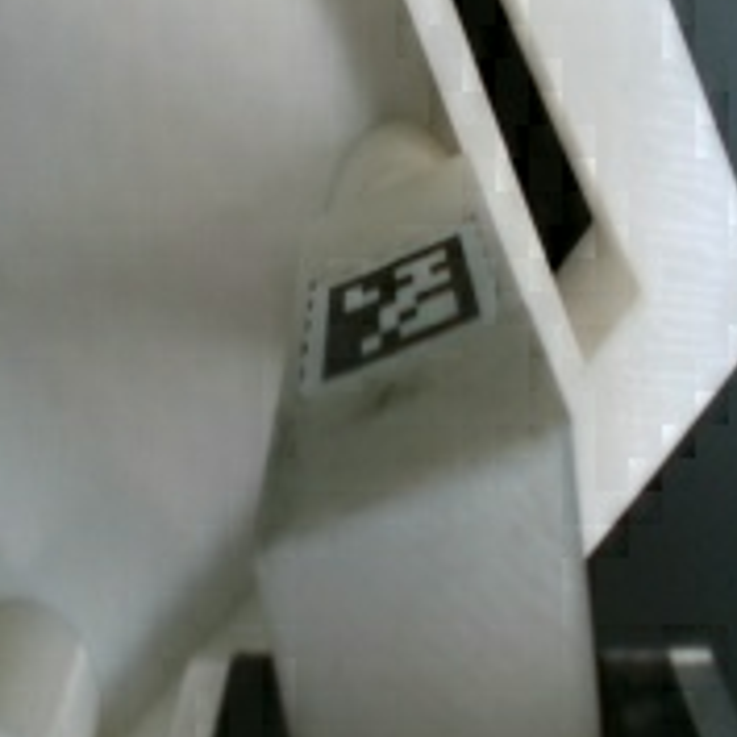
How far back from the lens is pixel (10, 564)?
16.1 centimeters

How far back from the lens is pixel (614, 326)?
12.2 centimeters

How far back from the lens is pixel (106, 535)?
14.2 centimeters

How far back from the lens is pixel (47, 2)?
13.4 centimeters

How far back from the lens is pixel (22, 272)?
14.6 centimeters

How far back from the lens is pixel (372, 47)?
13.4 centimeters

